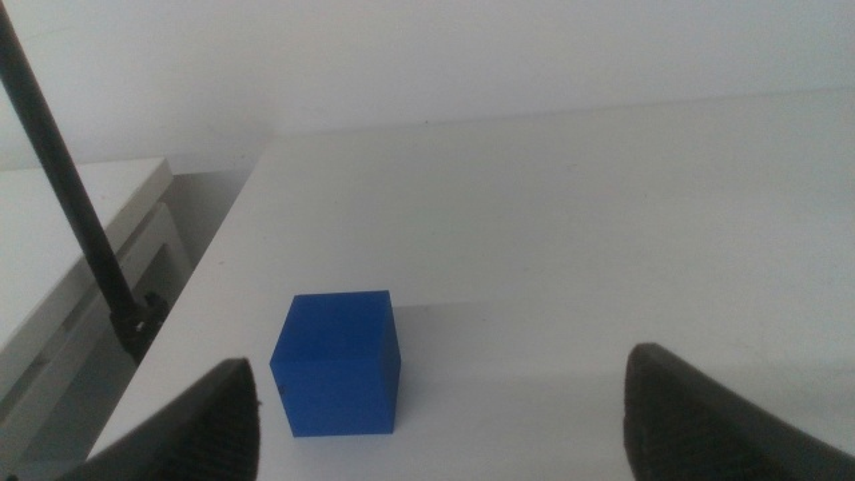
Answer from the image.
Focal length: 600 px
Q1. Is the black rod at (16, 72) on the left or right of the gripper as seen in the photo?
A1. Confirmed: left.

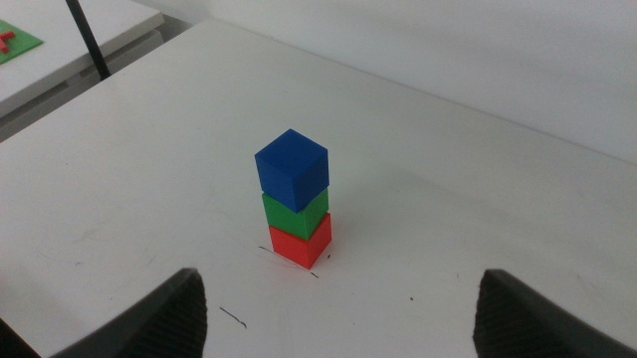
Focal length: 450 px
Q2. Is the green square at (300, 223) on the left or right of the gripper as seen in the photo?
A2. Confirmed: left.

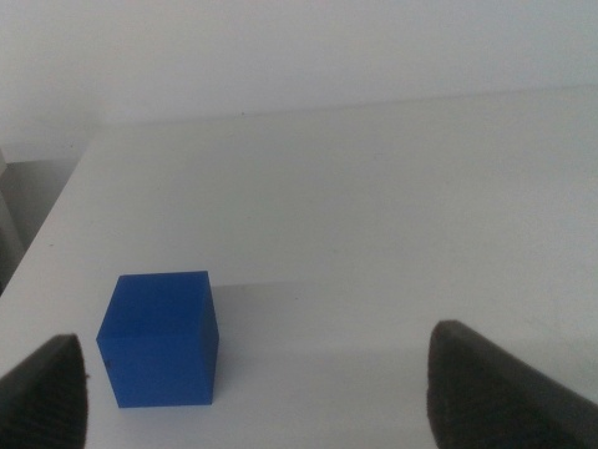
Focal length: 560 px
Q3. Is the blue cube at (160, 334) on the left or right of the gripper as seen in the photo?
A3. Confirmed: left.

